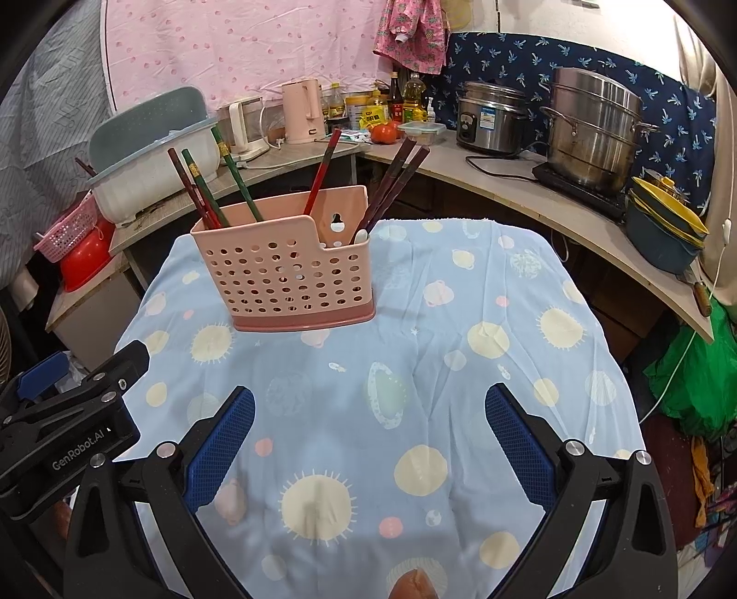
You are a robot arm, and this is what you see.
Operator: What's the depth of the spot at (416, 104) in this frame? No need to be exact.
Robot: Roughly 96 centimetres.
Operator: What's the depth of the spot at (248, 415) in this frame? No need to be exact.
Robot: Roughly 9 centimetres.
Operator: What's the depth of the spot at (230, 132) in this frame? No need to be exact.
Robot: Roughly 73 centimetres.
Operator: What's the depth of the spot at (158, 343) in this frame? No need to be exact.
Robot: Roughly 33 centimetres.
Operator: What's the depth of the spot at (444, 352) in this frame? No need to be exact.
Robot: Roughly 30 centimetres.
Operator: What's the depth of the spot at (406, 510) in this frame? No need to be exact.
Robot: Roughly 19 centimetres.
